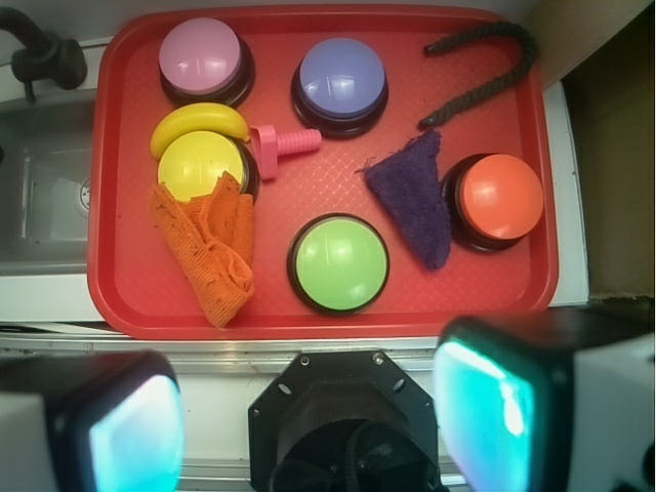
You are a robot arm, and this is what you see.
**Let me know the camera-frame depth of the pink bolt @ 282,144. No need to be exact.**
around 29 centimetres

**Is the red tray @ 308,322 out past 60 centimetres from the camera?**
no

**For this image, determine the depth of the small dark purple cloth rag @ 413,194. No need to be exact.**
around 28 centimetres

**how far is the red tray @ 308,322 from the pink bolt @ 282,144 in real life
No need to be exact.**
around 15 centimetres

